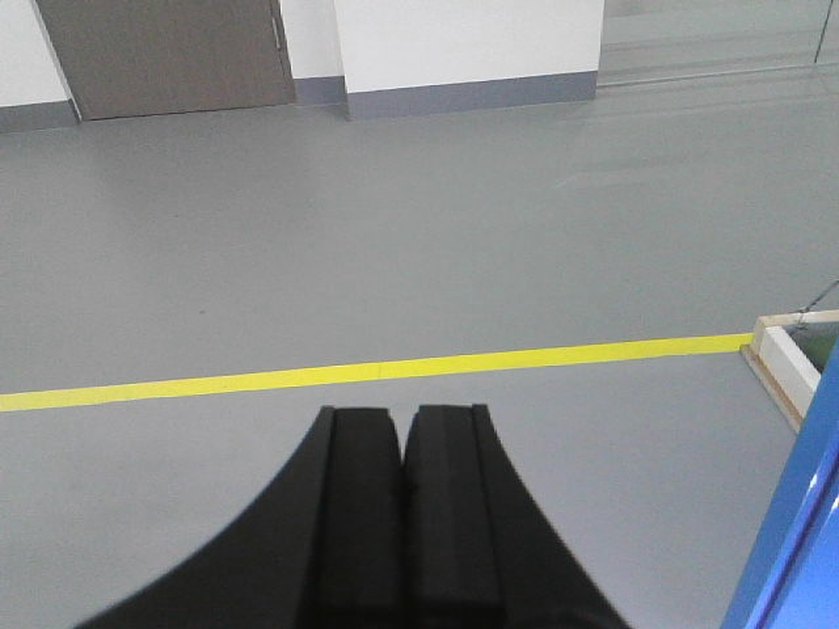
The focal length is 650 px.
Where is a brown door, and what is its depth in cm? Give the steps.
Position in the image: (172, 54)
Endpoints: (59, 60), (289, 60)
Apparent size = 289 − 59 = 230 px
True size ≈ 98.4 cm
Distance = focal length × true size ÷ apparent size = 650 × 98.4 ÷ 230 = 278.1 cm
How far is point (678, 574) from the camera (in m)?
1.003
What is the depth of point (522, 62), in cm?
252.6
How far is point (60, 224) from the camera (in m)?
2.205
